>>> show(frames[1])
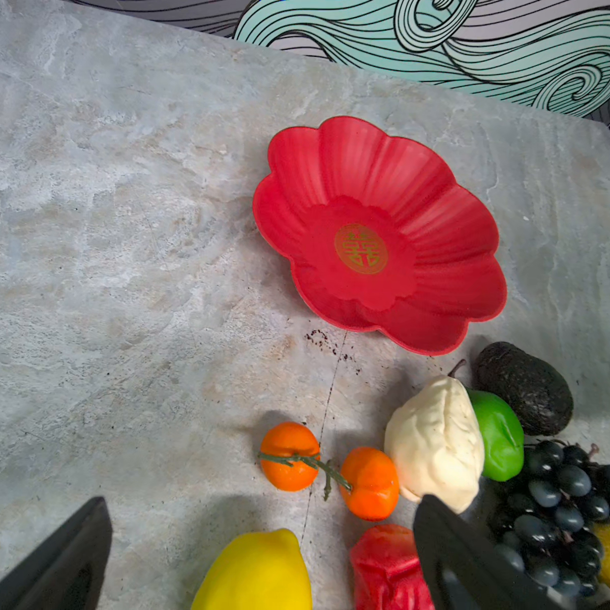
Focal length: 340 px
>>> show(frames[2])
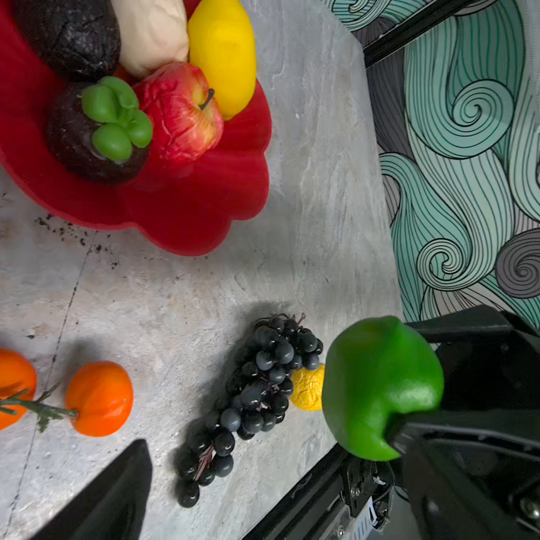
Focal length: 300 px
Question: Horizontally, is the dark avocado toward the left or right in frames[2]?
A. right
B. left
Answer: B. left

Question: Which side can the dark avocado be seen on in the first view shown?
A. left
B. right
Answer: B. right

